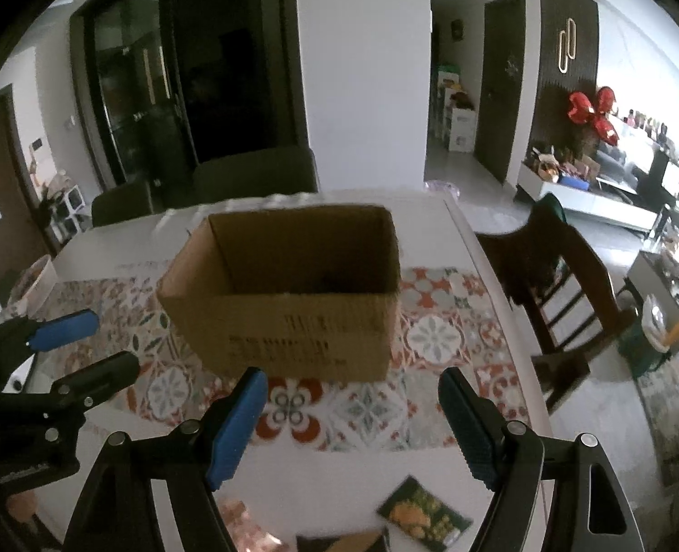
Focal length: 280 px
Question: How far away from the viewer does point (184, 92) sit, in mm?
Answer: about 1176 mm

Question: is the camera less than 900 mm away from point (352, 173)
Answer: no

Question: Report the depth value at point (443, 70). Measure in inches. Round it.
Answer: about 113 in

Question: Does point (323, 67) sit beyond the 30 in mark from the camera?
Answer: yes

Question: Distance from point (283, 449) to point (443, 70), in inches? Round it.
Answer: about 168 in

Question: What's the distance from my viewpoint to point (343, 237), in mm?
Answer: about 343 mm

